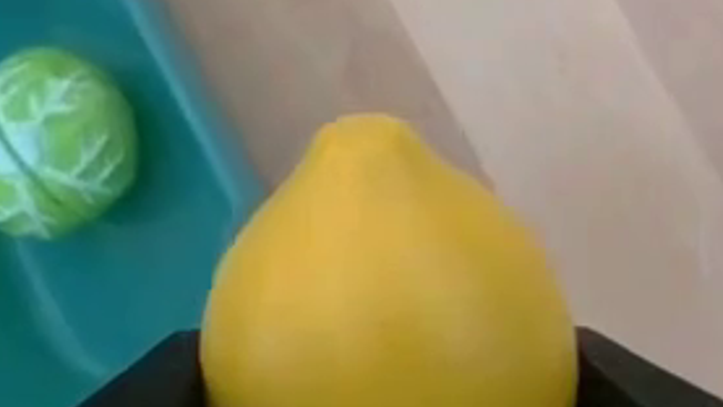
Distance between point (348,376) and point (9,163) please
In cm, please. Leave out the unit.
15.7
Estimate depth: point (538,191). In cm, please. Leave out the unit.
21.6
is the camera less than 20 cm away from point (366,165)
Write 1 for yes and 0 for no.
1
